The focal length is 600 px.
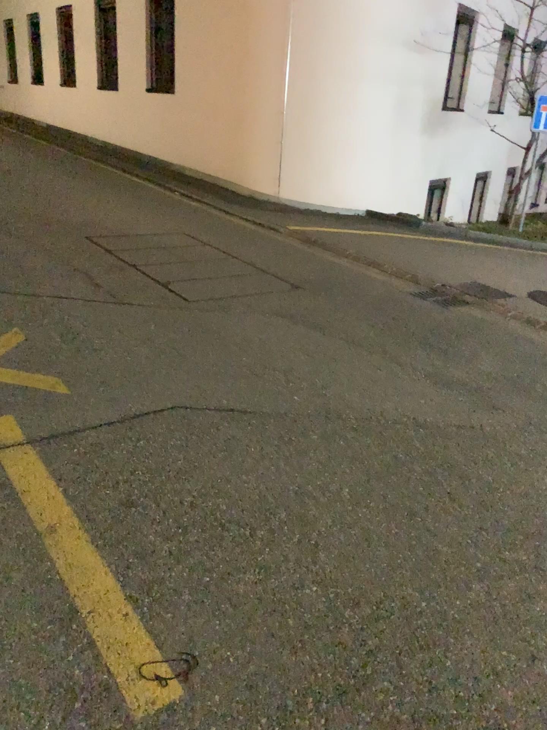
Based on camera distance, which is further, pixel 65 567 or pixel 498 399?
pixel 498 399

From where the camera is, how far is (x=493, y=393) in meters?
3.78

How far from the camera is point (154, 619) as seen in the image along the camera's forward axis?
75.9 inches

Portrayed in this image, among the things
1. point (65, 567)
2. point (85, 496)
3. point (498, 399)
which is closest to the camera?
point (65, 567)

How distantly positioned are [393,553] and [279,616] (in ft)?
1.84

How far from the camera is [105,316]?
14.1 feet

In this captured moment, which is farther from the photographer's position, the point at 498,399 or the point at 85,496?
the point at 498,399

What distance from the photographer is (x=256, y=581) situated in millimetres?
2113

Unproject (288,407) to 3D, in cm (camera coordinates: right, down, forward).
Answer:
(8, 28, 333)

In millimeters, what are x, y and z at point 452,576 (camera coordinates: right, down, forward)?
(668, 809, 2232)

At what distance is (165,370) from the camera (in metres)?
3.61

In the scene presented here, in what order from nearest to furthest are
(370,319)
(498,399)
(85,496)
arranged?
(85,496)
(498,399)
(370,319)

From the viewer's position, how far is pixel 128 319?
4.30 metres

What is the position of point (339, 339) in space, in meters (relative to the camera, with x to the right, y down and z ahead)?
(0.48, -0.13, 4.38)

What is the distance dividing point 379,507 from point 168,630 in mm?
1065

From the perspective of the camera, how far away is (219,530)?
235cm

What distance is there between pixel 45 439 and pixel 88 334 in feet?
4.23

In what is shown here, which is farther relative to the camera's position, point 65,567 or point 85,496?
point 85,496

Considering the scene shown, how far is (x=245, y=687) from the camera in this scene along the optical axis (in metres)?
1.74

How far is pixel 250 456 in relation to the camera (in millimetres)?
2848

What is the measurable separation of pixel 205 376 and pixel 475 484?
1.63 m

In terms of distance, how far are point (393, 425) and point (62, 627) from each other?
6.52 feet

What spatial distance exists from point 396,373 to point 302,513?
5.53 ft
